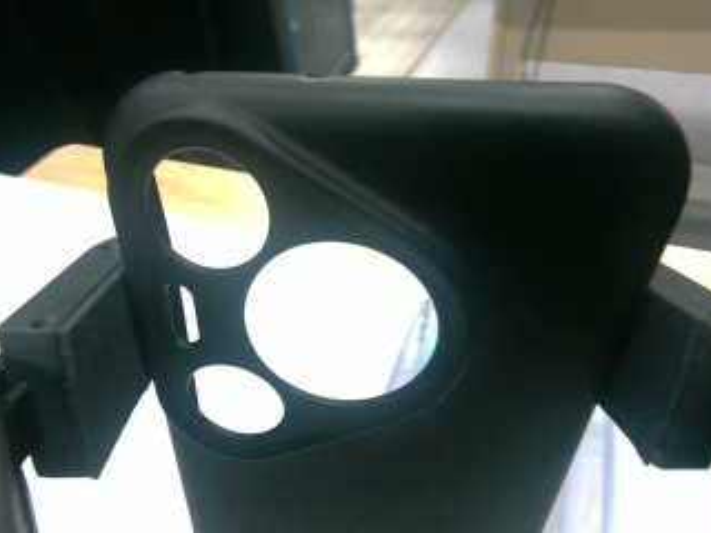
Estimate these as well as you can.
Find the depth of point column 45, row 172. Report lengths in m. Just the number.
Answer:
0.570
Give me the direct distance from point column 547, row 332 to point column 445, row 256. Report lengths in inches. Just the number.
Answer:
0.9
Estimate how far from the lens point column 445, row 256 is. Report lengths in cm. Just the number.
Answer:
7.5
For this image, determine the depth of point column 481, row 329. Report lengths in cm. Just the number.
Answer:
8.0
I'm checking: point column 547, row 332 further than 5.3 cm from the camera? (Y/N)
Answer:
Y
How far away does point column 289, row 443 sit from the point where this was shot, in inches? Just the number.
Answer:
3.5
